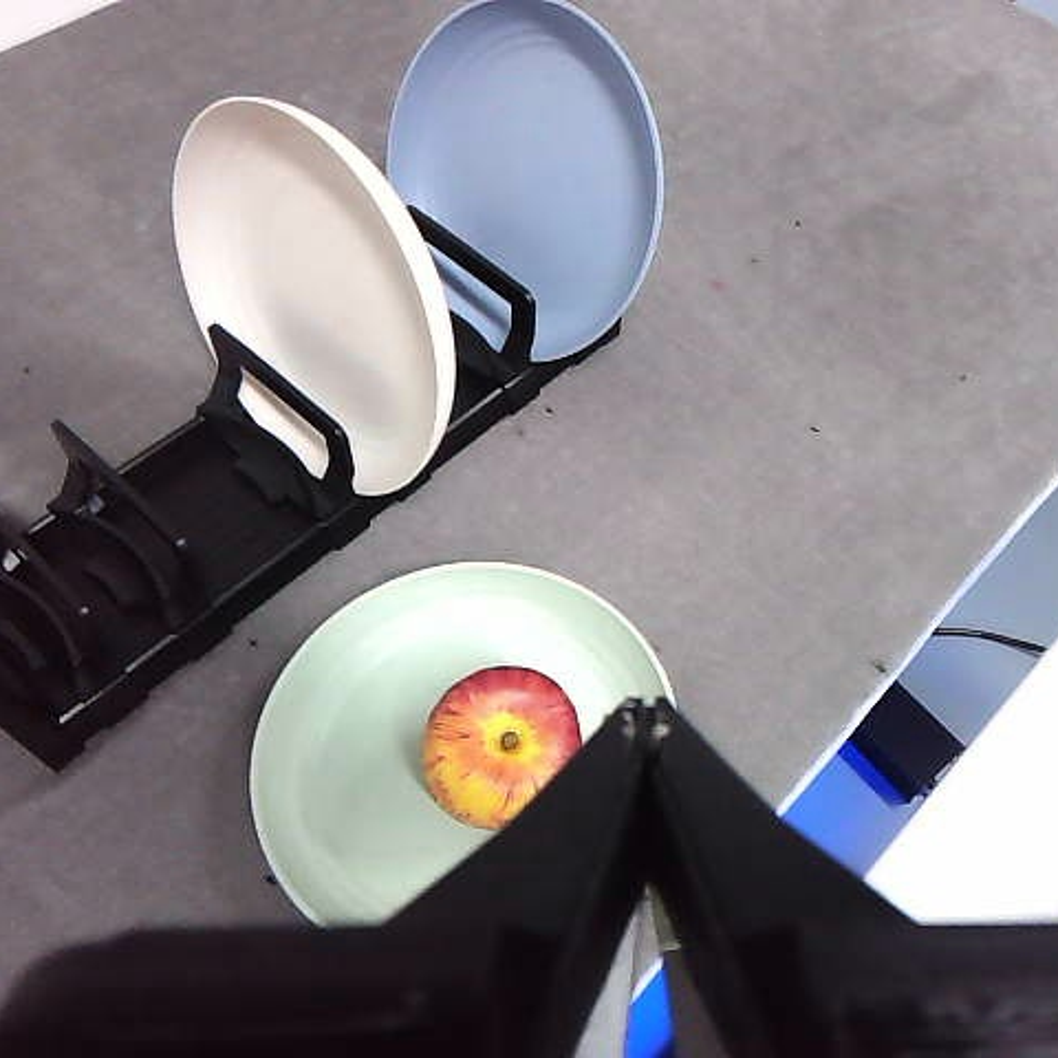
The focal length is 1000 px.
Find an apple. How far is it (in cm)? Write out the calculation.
Location: (503, 728)
Edge pixels: (435, 799), (552, 682)
Span in pixels = sqrt((552 - 435)^2 + (799 - 682)^2) = 165 px
Real span: about 7.2 cm
Distance from the camera = focal length * real span / span in pixels = 1000 * 7.2 / 165 = 43.6 cm
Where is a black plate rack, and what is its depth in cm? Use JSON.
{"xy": [115, 622], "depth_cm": 50.9}
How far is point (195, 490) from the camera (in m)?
0.560
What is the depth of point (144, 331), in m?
0.624
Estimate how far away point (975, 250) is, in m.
0.719
